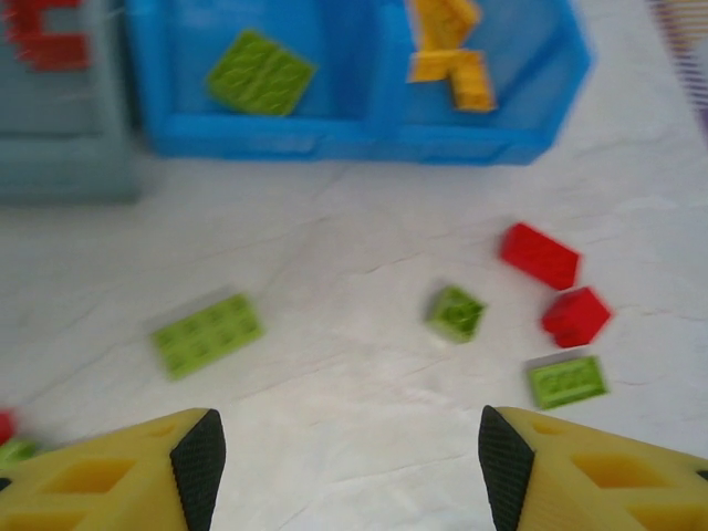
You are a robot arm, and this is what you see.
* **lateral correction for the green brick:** 0.088 metres to the left
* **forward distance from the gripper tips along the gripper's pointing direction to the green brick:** 0.158 metres
